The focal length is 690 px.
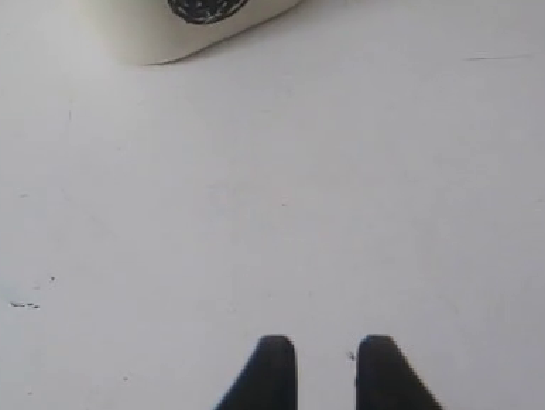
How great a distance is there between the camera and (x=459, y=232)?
293mm

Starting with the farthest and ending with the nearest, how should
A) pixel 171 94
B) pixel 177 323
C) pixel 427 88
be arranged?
1. pixel 171 94
2. pixel 427 88
3. pixel 177 323

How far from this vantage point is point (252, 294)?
0.290m

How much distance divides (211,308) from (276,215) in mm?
57

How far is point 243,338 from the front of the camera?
0.275 m

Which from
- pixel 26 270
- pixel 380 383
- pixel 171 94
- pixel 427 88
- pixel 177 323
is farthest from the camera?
pixel 171 94

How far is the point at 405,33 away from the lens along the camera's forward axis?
41.7 centimetres

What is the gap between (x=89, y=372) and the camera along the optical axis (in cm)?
27.7

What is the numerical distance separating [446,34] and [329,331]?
0.718 feet

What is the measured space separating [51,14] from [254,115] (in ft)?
0.730

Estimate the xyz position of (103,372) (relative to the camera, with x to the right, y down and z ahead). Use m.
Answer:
(-0.065, 0.065, 0.275)

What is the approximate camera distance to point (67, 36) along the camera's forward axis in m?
0.491

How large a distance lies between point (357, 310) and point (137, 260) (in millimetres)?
105

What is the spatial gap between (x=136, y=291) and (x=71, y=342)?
0.033 meters

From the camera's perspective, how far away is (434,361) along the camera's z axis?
251mm

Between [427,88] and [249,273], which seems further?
[427,88]

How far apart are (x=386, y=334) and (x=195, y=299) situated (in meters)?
0.082

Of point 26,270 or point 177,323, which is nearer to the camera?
point 177,323

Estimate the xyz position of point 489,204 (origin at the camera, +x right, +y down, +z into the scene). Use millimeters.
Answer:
(95, 0, 301)

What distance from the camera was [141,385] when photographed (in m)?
0.268

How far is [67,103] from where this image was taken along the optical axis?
0.425 m

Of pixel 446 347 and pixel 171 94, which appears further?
pixel 171 94

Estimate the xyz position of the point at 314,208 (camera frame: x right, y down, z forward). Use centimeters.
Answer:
(1.9, 0.2, 32.1)
